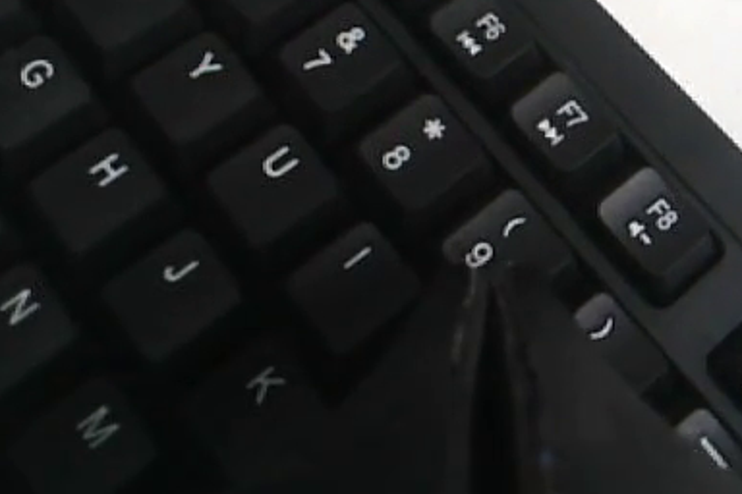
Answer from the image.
### Must the end effector translate rightward to align with the keyboard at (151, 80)? Return a boolean.
false

### Point the gripper at the keyboard: going by the camera picture, up or down?
up

### Along the approach axis only, how far from the fingertips to the keyboard? (in cm) Digits only.
3.3

